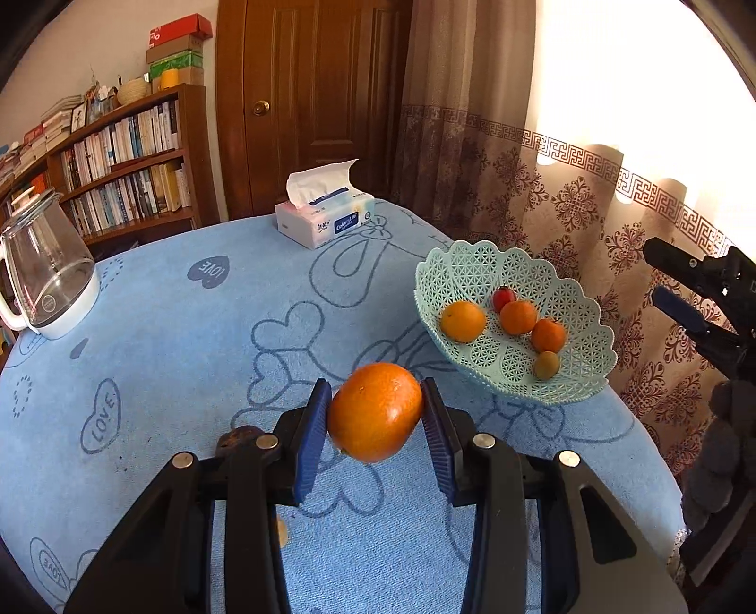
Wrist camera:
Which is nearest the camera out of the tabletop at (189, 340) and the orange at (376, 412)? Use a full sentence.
Of the two, the tabletop at (189, 340) and the orange at (376, 412), the one nearest the camera is the orange.
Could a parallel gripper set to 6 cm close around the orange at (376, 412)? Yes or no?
yes
